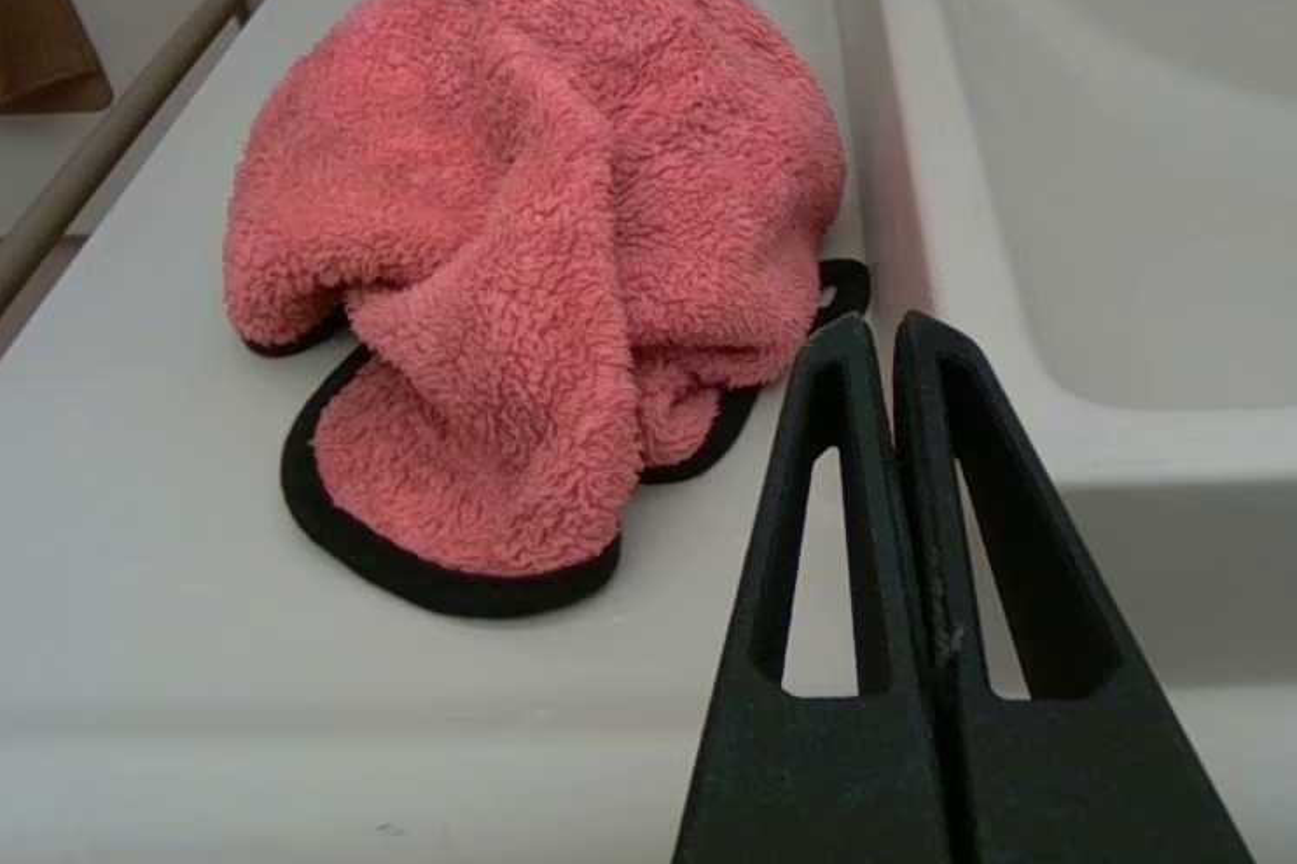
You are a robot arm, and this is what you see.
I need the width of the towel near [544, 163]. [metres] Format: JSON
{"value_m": 0.150}
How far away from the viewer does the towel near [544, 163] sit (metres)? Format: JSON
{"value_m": 0.215}
